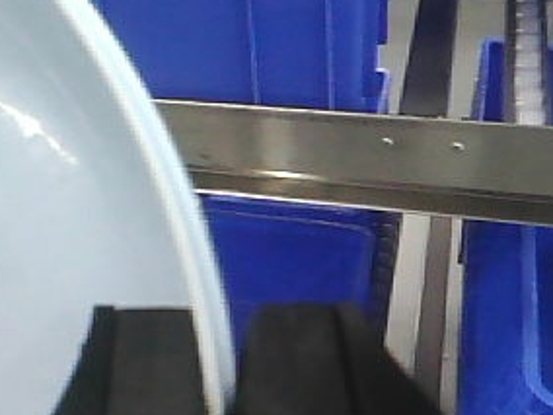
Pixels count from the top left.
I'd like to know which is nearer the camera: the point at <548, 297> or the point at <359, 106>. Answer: Looks like the point at <359, 106>.
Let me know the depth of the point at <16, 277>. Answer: It's roughly 14.6 cm from the lens.
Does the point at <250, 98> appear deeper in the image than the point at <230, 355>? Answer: yes
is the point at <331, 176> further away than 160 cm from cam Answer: no
